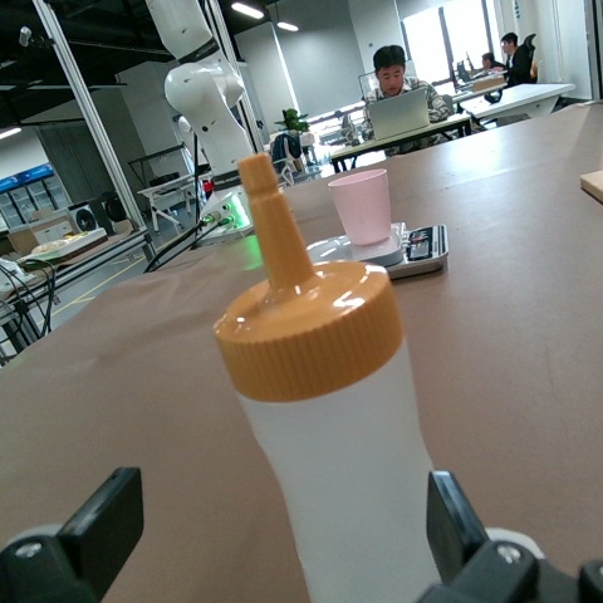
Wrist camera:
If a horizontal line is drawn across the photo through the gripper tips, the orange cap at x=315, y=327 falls above it.
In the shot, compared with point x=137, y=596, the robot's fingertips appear higher.
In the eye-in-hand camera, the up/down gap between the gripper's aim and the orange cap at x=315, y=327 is 59 millimetres up.
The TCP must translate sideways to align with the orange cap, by 9 millimetres right.
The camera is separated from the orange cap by 116 millimetres.
